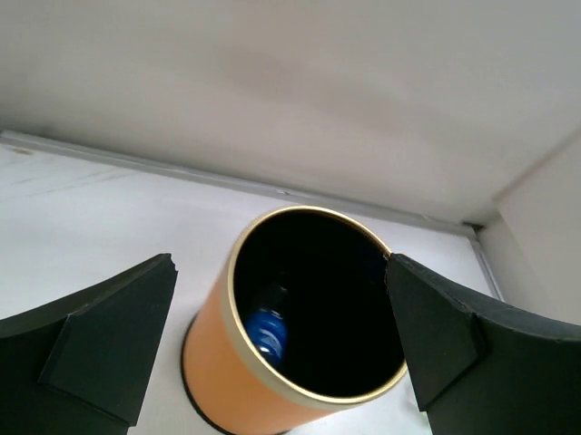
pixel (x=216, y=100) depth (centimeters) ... 63.7
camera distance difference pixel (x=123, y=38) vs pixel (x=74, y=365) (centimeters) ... 45.8
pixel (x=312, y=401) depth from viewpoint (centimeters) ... 30.4
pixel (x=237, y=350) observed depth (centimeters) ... 31.8
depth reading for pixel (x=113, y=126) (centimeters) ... 66.5
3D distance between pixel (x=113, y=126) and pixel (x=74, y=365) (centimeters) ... 68.5
